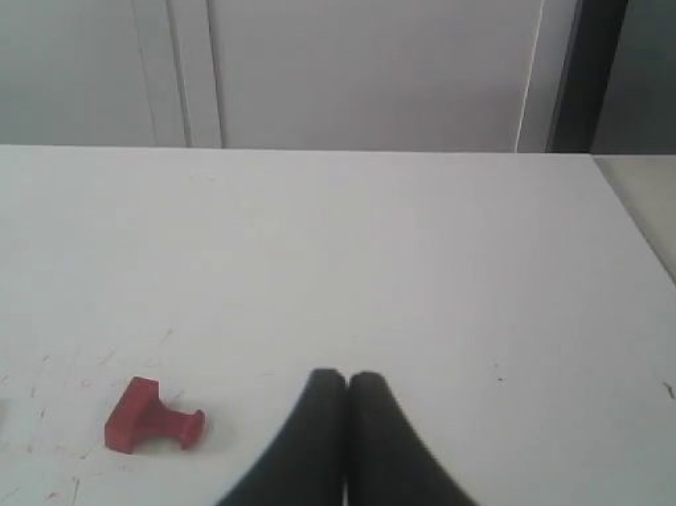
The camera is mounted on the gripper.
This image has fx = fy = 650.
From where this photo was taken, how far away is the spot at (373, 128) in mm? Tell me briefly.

The camera is 959 mm from the spot at (373, 128).

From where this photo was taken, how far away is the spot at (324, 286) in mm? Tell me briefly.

The camera is 532 mm from the spot at (324, 286).

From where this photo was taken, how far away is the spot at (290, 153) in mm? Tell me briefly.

The camera is 721 mm from the spot at (290, 153).

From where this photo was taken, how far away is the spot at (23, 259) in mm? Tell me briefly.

The camera is 568 mm from the spot at (23, 259).

